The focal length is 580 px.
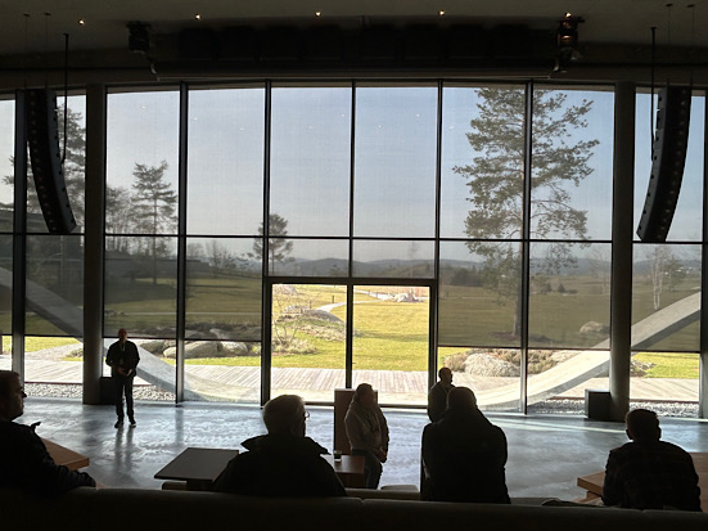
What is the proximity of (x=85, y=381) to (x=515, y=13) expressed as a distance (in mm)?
9128

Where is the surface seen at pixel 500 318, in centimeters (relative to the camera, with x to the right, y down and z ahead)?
(248, 89, 986)

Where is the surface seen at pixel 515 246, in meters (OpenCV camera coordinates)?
(2.74, -0.32, 9.87)

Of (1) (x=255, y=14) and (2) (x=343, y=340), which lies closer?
(1) (x=255, y=14)

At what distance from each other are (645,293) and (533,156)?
2989 mm

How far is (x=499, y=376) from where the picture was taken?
988cm

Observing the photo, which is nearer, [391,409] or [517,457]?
[517,457]

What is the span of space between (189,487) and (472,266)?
7221 mm

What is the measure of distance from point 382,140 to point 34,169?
5432 millimetres

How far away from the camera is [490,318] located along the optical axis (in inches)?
388

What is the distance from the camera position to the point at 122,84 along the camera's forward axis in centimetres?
1015

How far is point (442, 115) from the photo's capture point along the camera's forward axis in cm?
993

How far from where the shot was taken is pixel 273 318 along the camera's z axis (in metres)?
10.1

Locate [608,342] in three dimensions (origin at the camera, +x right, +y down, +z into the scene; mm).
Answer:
(4280, 1299, 9822)

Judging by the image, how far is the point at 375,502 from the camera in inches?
101

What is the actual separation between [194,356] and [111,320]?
165cm

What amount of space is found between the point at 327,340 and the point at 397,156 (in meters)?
3.39

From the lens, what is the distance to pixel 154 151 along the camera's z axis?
10.3m

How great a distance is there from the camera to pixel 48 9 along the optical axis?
8314mm

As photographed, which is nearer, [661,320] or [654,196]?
[654,196]

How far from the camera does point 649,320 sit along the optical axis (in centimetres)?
985
